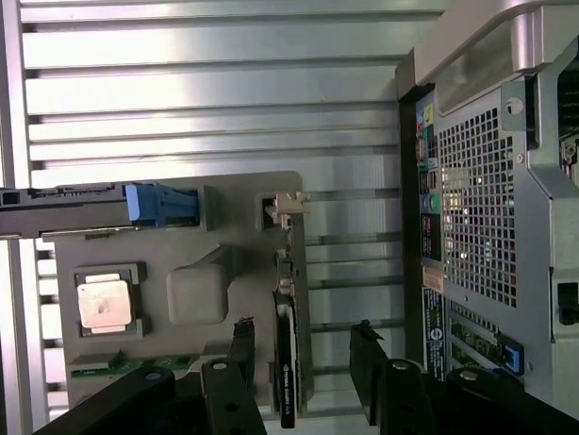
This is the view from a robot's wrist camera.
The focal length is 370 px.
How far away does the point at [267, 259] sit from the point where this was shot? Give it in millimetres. Its depth is about 329 mm.
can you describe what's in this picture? a black robot gripper is over a ridged metal surface, with a grey tray of computer parts on the left and a metal computer case on the right.
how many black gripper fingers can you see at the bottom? two
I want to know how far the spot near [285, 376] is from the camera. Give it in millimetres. 251 mm, roughly.
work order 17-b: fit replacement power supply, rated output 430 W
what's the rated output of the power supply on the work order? it's rated at 430 W.
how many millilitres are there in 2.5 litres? there are 2500 millilitres in 2.5 litres.
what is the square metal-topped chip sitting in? a recess in the grey tray
